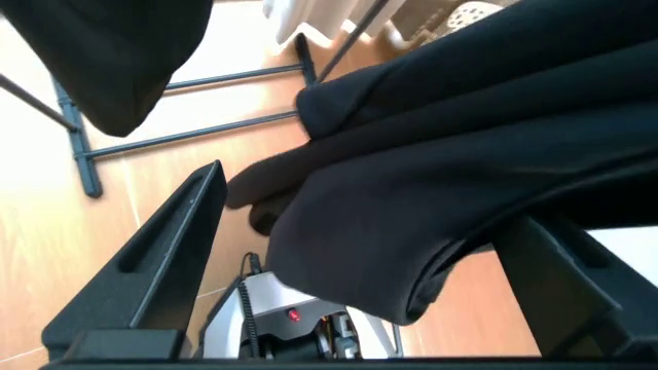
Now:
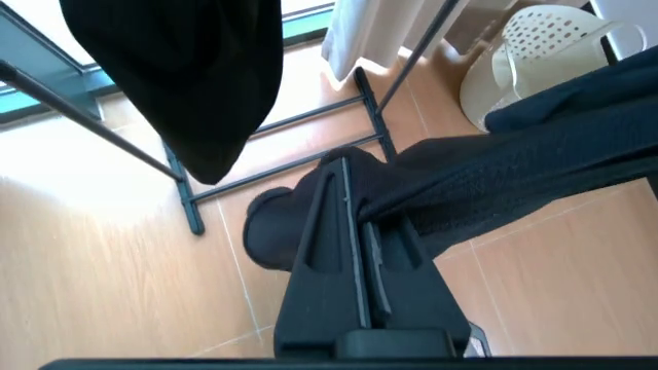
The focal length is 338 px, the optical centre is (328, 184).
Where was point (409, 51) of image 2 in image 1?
[353, 25]
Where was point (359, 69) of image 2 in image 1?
[301, 35]
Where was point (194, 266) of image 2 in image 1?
[86, 234]
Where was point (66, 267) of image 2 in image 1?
out of view
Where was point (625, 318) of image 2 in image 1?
[512, 303]
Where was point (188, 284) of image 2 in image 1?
[76, 254]
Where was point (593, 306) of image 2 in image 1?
[490, 293]
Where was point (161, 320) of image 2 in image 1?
[35, 295]
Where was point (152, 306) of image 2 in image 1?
[23, 279]
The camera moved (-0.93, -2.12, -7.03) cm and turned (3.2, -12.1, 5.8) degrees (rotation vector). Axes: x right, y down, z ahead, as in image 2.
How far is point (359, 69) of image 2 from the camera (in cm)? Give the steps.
Match in image 1: (301, 35)
Lens distortion: small
Without the rotation = (301, 35) rotated by (-3.2, 12.1, -5.8) degrees = (359, 57)
Disparity in y = 57 − 69 = -12 px
Pixels from centre = 57 − 184 = -127 px
Depth = (focal length × move down − pixels from centre × move ahead) / disparity = (338 × (-2.12) − (-127) × (-7.03)) / (-12) = (-716.56 − 892.81) / (-12) = -1609.37 / (-12) = 134.1 cm
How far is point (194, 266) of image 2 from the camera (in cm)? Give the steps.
Match in image 1: (86, 234)
Lens distortion: small
Without the rotation = (86, 234) rotated by (-3.2, 12.1, -5.8) degrees = (185, 265)
Disparity in x = 185 − 194 = -9 px, too small to triangulate
Depth by eye ≈ 116.5 cm
